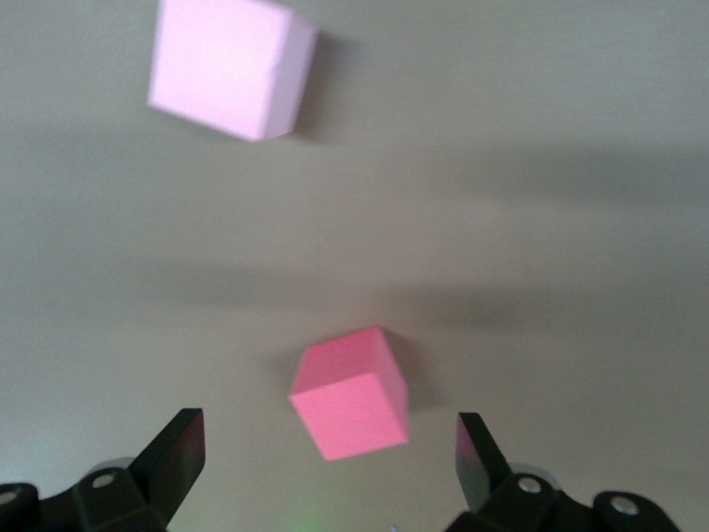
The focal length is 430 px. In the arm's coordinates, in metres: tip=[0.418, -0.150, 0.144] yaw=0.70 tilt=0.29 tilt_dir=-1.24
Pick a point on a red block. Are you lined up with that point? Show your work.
Red block: pixel (351, 394)
Where the gripper would land: (366, 282)
Offset right in the image ~ -0.005 m
Offset up in the image ~ -0.055 m
Image right, in the arm's axes = (cos(yaw), sin(yaw)) = (cos(0.70), sin(0.70)) = (0.765, 0.644)
Image up, in the arm's axes = (-sin(yaw), cos(yaw)) = (-0.644, 0.765)
Move = offset right * image right + offset up * image up = -0.005 * (0.765, 0.644) + (-0.055) * (-0.644, 0.765) = (0.032, -0.045) m
Goal = tip + move = (0.418, -0.150) + (0.032, -0.045) = (0.450, -0.195) m
Distance to move = sqrt(0.032**2 + (-0.045)**2) = 0.055 m
Lined up (within 0.02 m)? 0.055 >= 0.02, so no
